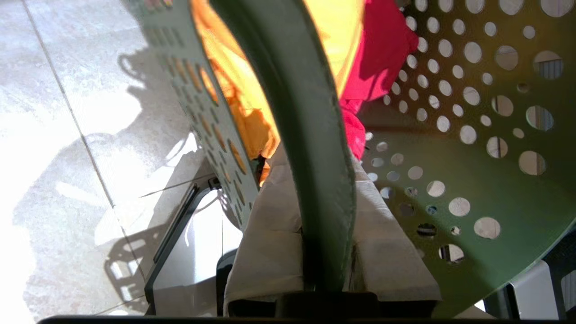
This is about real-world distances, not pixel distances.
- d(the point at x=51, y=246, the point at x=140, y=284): 17.6 centimeters
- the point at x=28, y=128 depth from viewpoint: 50.3 centimeters
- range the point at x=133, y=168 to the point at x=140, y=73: 18.6 centimeters
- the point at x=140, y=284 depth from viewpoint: 60.5 centimeters
